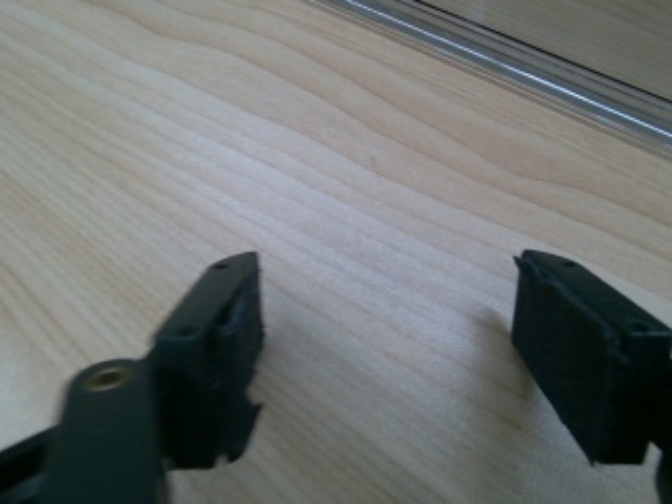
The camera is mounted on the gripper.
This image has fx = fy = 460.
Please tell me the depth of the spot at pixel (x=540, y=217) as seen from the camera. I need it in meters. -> 0.123 meters
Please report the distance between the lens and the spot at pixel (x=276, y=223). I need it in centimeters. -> 12.4 centimeters
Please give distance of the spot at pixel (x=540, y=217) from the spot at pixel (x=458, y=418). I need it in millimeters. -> 60 millimeters
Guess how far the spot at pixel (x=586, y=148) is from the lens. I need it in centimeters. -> 13.5 centimeters
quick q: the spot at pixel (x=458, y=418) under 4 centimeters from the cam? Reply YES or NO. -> NO
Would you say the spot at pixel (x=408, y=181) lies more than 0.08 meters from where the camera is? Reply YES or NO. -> YES
